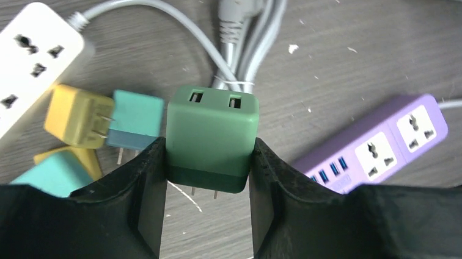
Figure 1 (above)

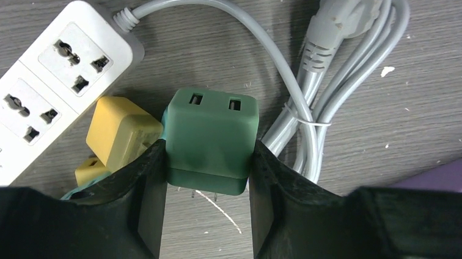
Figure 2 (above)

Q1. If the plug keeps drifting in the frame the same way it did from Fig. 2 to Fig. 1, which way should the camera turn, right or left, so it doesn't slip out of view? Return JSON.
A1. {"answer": "left"}

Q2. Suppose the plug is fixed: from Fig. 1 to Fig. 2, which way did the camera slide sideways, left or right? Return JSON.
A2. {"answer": "left"}

